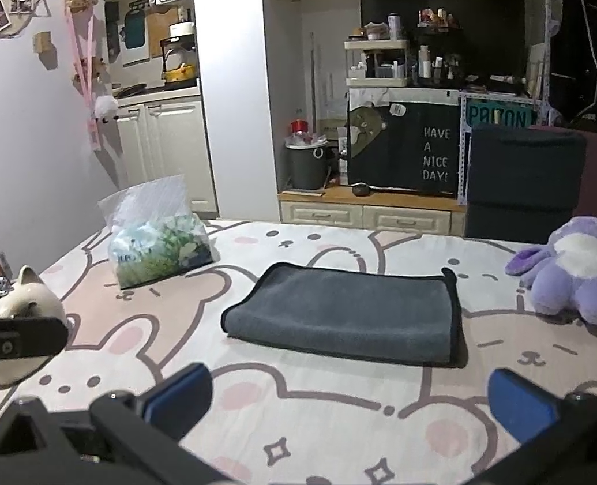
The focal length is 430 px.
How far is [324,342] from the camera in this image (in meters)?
0.51

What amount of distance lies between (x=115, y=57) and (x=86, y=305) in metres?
3.08

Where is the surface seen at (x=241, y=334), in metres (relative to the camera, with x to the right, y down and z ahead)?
(-0.075, 0.118, 0.543)

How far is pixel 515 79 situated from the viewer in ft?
6.72

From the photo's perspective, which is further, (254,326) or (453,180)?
(453,180)

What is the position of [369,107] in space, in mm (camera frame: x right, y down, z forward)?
(367, -731, 2214)

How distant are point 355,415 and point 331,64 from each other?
247.9 cm

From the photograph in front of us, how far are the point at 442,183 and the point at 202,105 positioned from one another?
1.47 m

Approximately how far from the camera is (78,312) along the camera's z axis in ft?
2.12

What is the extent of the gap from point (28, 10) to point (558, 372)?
1.44 meters

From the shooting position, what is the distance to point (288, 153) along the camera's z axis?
2480 millimetres

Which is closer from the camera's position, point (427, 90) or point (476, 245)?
point (476, 245)

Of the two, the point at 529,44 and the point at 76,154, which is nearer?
the point at 76,154

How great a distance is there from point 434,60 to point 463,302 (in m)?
1.82

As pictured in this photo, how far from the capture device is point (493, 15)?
201.6 cm

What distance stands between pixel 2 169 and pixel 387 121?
6.039ft

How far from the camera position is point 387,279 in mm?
637

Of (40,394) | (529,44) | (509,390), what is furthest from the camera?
(529,44)

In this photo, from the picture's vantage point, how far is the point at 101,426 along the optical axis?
0.08 meters

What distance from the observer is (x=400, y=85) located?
2.10m

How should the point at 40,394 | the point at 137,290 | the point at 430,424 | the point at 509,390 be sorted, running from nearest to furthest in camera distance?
the point at 509,390
the point at 430,424
the point at 40,394
the point at 137,290

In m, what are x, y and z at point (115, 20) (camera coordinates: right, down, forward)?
(-1.506, -1.775, 2.888)

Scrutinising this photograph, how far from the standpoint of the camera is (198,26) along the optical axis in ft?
7.27
